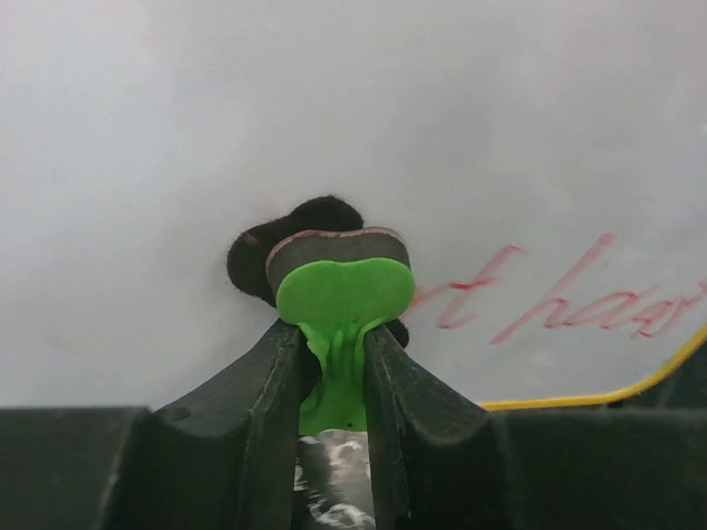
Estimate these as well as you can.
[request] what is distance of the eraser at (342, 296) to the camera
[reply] 121 millimetres
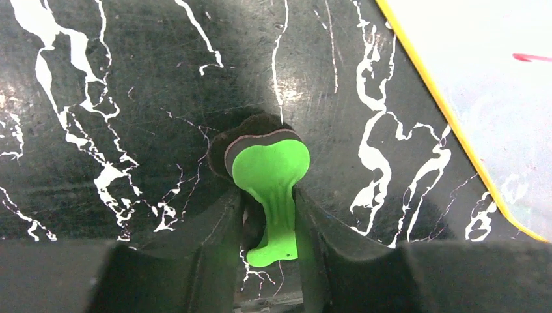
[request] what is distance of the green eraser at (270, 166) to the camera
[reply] 125 millimetres
